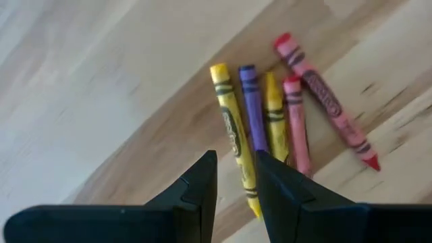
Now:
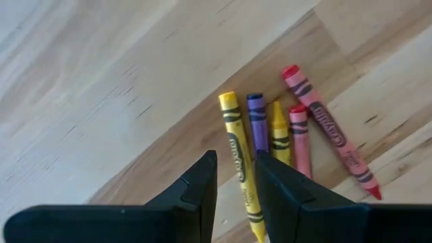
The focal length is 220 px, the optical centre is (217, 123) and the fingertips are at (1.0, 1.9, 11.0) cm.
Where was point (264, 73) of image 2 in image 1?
[256, 42]
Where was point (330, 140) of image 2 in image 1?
[326, 110]
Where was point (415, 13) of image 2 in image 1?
out of view
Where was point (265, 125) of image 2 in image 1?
[258, 97]
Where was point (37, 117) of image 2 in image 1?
[28, 98]
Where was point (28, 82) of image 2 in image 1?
[16, 63]
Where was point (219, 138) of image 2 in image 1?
[212, 113]
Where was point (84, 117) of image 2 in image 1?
[75, 97]
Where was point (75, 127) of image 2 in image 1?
[67, 108]
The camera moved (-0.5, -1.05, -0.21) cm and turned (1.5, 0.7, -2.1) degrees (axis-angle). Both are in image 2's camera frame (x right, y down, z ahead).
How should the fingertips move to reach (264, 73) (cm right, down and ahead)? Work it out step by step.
Same point in image 1: (256, 42)
Lens distortion: small
With the camera's turn undone = (256, 42) rotated by (-1.5, -0.7, 2.1) degrees = (256, 50)
Shift in y = 50 − 73 = -23 px
Pixels from centre = 50 − 123 = -73 px
Depth = (focal length × move down − pixels from centre × move ahead) ÷ shift = (220 × (-1.05) − (-73) × (-0.21)) ÷ (-23) = (-231 − 15.33) ÷ (-23) = -246.33 ÷ (-23) = 10.7 cm
Right of the camera = (x − centre x) × depth ÷ focal length = (264 − 217) × 10.7 ÷ 220 = 2.3 cm
Down from the camera = (y − centre y) × depth ÷ focal length = (73 − 123) × 10.7 ÷ 220 = -2.4 cm
Offset = (right, down, depth) − fingertips = (2.3, -2.4, 10.7) − (1.0, 1.9, 11.0) = (1.3, -4.3, -0.3) cm
Would the fingertips close on that exact spot? no
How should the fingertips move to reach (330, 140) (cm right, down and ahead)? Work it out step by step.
Same point in image 1: (326, 110)
Lens distortion: small
With the camera's turn undone = (326, 110) rotated by (-1.5, -0.7, 2.1) degrees = (323, 120)
Shift in y = 120 − 140 = -20 px
Pixels from centre = 120 − 123 = -3 px
Depth = (focal length × move down − pixels from centre × move ahead) ÷ shift = (220 × (-1.05) − (-3) × (-0.21)) ÷ (-20) = (-231 − 0.63) ÷ (-20) = -231.63 ÷ (-20) = 11.6 cm
Right of the camera = (x − centre x) × depth ÷ focal length = (330 − 217) × 11.6 ÷ 220 = 6.0 cm
Down from the camera = (y − centre y) × depth ÷ focal length = (140 − 123) × 11.6 ÷ 220 = 0.9 cm
Offset = (right, down, depth) − fingertips = (6.0, 0.9, 11.6) − (1.0, 1.9, 11.0) = (5.0, -1.0, 0.6) cm
Would the fingertips close on that exact spot? no
